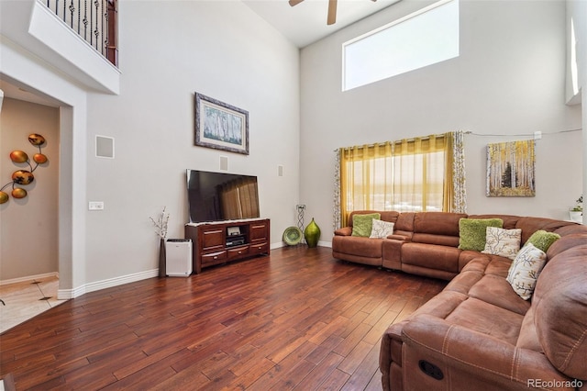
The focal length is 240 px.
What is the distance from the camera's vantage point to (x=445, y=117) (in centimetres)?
443

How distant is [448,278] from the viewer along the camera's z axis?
338 cm

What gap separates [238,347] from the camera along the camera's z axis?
1937 mm

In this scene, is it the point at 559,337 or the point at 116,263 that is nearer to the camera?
the point at 559,337

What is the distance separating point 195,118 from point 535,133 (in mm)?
5436

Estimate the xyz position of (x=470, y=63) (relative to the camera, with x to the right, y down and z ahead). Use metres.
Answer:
(3.10, -2.30, 4.21)

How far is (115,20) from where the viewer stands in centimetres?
328

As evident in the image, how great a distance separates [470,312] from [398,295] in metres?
1.45

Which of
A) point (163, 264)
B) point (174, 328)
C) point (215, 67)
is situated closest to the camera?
point (174, 328)

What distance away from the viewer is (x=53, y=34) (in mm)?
2301

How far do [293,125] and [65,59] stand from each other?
446 cm

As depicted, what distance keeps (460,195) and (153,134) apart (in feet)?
17.0

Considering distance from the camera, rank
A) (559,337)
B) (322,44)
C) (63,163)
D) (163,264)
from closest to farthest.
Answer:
(559,337) < (63,163) < (163,264) < (322,44)

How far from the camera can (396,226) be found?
14.9 ft

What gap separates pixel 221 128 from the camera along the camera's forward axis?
15.1ft

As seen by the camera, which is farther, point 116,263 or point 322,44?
point 322,44

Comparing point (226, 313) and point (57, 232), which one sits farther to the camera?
point (57, 232)

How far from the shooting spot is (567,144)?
3.49 m

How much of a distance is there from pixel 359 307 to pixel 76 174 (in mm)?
3716

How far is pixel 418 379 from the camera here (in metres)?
1.21

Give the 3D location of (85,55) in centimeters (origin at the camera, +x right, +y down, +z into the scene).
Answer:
(-235, -158, 273)

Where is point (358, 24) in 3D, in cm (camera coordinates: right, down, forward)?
(148, -391, 551)

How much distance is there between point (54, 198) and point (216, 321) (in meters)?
3.64
